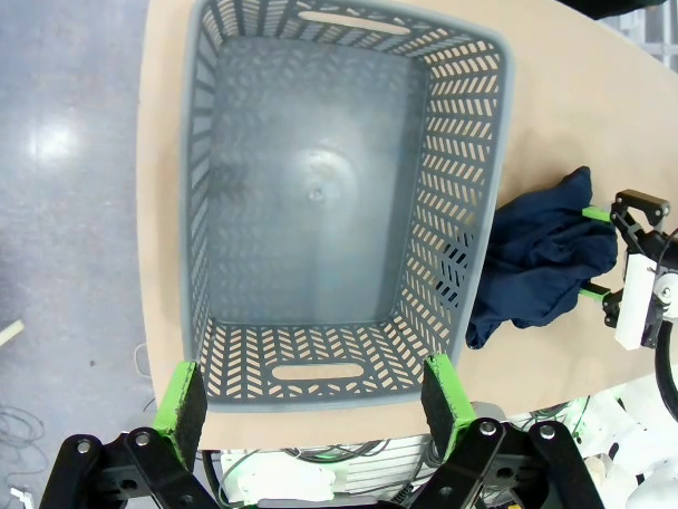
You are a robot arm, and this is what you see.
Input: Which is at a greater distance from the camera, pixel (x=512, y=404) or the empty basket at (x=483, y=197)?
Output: pixel (x=512, y=404)
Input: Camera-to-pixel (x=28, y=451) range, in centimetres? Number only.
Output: 131
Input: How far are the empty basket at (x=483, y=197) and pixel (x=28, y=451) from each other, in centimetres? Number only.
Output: 210
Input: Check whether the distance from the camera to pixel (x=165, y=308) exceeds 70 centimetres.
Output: Nope
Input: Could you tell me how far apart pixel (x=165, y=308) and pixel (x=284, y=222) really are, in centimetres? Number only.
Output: 15
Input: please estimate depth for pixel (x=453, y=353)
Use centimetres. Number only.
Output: 33
